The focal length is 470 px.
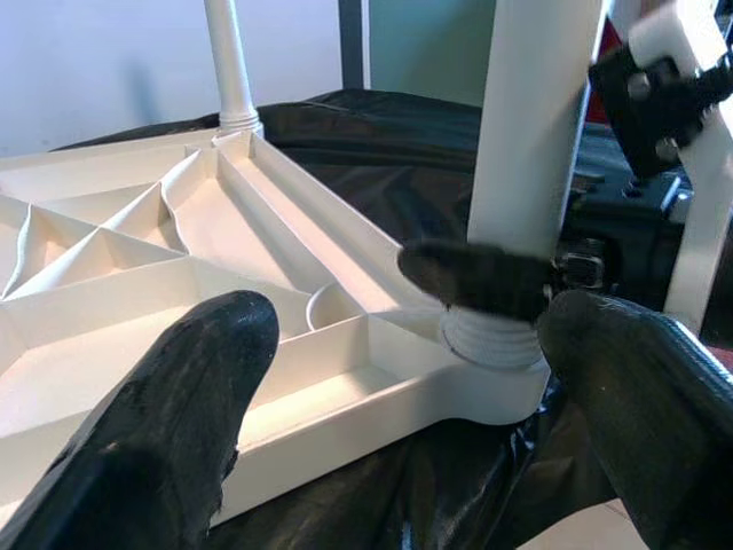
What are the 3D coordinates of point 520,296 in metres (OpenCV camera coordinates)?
(0.056, 0.009, 0.180)

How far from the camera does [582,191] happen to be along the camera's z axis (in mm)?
175

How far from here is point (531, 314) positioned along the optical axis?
0.18m

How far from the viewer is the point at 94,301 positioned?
0.835 feet

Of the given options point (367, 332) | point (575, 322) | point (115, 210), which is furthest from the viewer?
point (115, 210)

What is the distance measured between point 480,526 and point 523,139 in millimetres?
147

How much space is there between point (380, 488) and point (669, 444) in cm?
14.1

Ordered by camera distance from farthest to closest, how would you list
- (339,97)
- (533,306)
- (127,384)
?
(339,97) → (533,306) → (127,384)

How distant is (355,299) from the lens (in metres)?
0.24

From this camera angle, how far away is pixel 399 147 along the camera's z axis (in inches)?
20.68

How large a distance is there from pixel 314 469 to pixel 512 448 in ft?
0.28

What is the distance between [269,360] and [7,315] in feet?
0.70

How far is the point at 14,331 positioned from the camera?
23.5 centimetres

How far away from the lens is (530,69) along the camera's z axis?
152 mm

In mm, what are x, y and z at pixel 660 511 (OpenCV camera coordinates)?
(42, 35, 68)

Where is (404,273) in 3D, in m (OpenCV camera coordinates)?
(0.013, 0.001, 0.198)

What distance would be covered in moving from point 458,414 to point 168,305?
172 millimetres

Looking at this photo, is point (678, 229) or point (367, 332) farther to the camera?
point (367, 332)

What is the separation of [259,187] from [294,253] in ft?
0.51

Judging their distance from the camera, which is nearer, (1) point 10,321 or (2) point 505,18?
(2) point 505,18

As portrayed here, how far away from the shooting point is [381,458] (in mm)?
197

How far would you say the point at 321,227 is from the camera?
0.36 metres

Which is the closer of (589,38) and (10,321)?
(589,38)
